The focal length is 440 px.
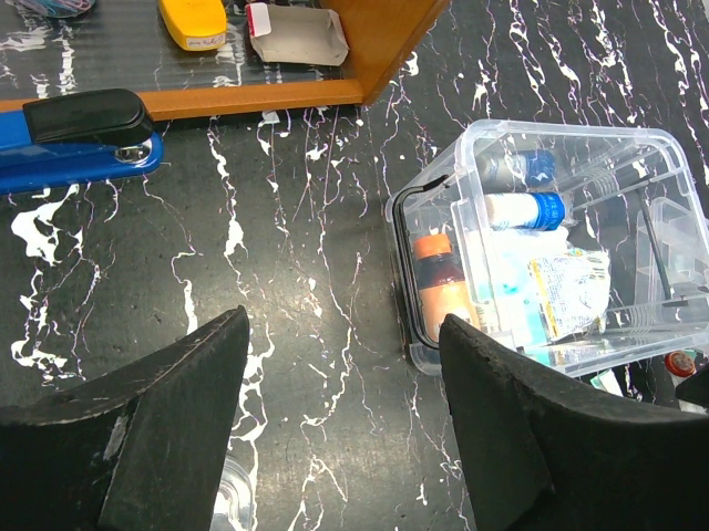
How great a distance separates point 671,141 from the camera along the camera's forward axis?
33.5 centimetres

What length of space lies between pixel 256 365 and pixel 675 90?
25.30 inches

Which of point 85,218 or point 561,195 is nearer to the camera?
point 85,218

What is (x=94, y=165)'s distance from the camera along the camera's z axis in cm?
29.1

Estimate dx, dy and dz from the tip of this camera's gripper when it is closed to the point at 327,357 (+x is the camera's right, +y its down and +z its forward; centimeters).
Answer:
(-1.3, 4.9, 18.0)

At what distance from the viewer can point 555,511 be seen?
0.069m

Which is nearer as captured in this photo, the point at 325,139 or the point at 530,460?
the point at 530,460

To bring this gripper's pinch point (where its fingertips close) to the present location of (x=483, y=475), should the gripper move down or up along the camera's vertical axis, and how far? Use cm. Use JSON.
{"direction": "down", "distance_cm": 2.9}

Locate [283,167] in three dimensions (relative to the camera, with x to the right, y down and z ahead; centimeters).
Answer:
(-5.1, -8.1, 34.9)

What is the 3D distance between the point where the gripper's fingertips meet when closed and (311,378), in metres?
0.185

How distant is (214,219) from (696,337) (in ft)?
1.172

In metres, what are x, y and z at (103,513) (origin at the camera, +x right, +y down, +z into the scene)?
(-0.039, 0.039, 0.068)

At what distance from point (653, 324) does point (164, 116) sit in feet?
1.382

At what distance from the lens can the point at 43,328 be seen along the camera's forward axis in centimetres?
26.9

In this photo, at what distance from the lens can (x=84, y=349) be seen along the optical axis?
10.81 inches

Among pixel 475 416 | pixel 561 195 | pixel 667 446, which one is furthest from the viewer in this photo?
pixel 561 195

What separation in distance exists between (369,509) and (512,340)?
172 mm

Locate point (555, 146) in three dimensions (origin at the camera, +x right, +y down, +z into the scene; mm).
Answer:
(151, -88, 312)

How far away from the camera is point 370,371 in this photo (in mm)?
339

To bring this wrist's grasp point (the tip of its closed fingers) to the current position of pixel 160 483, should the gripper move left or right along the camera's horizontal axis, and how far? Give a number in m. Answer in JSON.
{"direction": "left", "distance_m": 0.034}

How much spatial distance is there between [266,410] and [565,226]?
13.36 inches

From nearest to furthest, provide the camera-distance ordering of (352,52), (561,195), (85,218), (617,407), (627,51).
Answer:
(617,407) < (85,218) < (352,52) < (561,195) < (627,51)

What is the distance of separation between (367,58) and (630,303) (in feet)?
1.103

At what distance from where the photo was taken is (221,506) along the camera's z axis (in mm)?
283

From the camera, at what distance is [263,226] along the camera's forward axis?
0.333 meters

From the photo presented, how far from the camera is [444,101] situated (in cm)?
42.4
